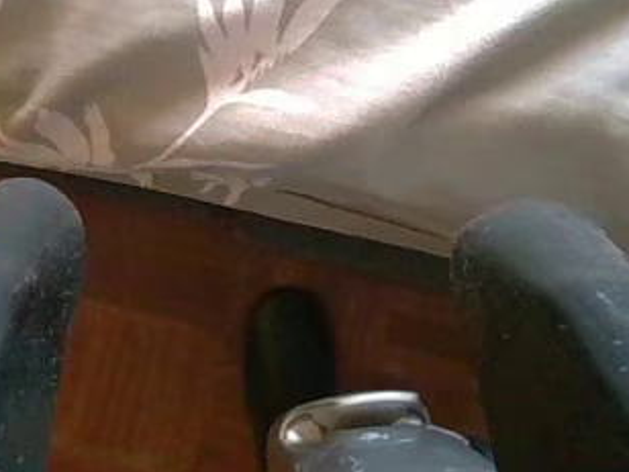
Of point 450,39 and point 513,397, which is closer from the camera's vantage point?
point 513,397

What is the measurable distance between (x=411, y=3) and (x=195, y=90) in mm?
74

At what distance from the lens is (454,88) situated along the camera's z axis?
25.7 cm

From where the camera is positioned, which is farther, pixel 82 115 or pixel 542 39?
pixel 82 115

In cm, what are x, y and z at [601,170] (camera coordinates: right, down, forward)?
(9.0, -2.1, 27.3)

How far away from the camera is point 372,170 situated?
28.0cm

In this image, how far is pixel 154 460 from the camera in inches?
27.49

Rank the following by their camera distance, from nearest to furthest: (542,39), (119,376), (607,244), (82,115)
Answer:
(607,244), (542,39), (82,115), (119,376)

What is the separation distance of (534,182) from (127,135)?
139 mm

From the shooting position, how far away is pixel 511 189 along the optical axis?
0.283m

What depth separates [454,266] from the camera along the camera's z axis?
0.360 ft

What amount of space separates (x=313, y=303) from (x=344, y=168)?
1.393 feet

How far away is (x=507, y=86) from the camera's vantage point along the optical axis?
0.257m

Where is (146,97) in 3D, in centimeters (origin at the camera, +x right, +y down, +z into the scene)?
(-5.7, -4.7, 27.1)

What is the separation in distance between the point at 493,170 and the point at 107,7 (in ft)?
0.446

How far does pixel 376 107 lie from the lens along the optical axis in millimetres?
261

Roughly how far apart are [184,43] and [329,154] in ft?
0.196

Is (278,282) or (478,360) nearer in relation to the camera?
(478,360)

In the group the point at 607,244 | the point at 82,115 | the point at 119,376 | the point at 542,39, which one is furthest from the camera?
the point at 119,376

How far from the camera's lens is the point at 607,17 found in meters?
0.252

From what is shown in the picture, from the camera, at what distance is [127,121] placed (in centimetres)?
28.1

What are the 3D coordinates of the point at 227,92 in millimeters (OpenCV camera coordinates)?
(-29, -47, 266)

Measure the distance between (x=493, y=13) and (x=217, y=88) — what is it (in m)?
0.088
